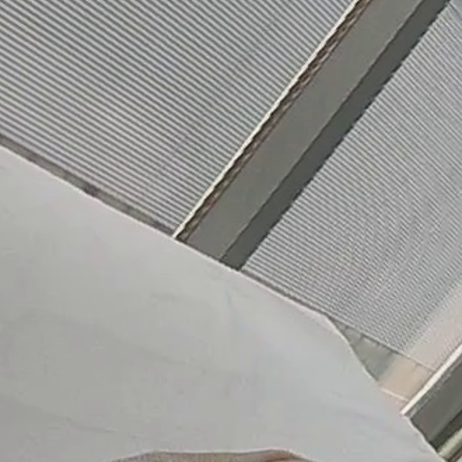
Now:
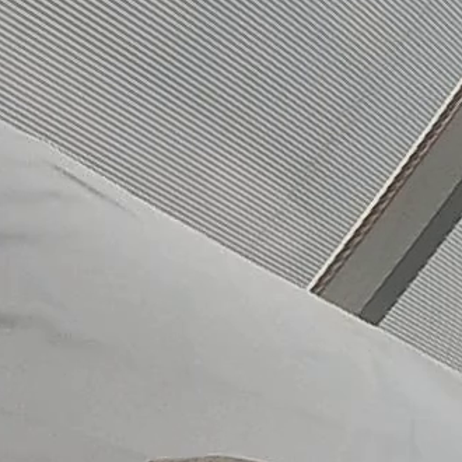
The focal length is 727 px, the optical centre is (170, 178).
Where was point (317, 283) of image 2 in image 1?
[184, 226]
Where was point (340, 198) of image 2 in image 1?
[205, 148]
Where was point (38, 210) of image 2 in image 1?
out of view
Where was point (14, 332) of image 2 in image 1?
out of view
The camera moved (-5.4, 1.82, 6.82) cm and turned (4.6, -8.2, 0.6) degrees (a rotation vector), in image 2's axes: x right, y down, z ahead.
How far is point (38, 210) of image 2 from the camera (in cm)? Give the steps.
Same point in image 1: out of view, so can't triangulate
Estimated depth: about 83.8 cm
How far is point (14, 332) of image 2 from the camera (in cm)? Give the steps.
Same point in image 1: out of view, so can't triangulate
Estimated depth: about 55.6 cm
